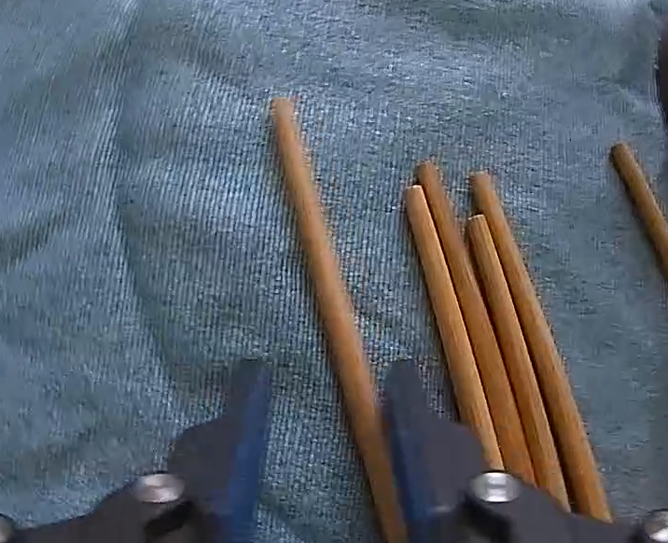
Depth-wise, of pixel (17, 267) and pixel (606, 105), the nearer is pixel (17, 267).
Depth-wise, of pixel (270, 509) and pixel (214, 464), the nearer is pixel (214, 464).
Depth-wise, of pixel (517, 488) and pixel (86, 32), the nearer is pixel (517, 488).
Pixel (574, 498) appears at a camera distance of 13.1cm.
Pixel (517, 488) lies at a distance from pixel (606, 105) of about 12.4cm.
